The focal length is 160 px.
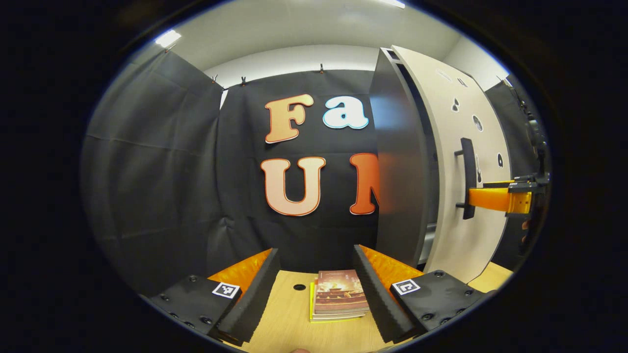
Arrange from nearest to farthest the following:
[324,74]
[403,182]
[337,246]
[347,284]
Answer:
[403,182]
[347,284]
[337,246]
[324,74]

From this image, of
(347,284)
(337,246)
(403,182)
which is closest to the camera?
(403,182)

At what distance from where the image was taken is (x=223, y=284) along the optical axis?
0.07 meters

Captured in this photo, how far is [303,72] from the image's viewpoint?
0.82 m

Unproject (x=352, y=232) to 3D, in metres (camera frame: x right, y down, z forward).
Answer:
(0.176, 0.285, 0.664)

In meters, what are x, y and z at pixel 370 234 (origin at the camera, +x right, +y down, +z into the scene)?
(0.260, 0.297, 0.646)

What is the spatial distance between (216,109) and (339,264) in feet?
3.96

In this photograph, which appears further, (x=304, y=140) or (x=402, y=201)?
(x=304, y=140)

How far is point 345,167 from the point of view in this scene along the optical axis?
0.69 metres

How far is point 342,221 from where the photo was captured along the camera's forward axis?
67.6 cm

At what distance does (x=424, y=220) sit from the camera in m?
0.23

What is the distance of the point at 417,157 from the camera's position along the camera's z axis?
26.1cm

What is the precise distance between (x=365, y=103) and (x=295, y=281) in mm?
1092

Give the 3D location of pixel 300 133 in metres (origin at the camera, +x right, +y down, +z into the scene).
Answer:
(-0.062, -0.251, 0.744)

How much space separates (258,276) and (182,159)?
72.9cm

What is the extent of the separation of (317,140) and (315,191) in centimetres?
27.0

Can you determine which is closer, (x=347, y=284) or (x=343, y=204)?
(x=347, y=284)

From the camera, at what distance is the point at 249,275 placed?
0.282 feet

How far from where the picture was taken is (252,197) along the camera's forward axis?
759mm

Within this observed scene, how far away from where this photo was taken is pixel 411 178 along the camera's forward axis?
293mm

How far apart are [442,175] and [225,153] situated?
2.915 feet

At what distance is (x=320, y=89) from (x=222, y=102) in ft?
2.08

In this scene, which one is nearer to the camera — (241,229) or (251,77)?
(241,229)
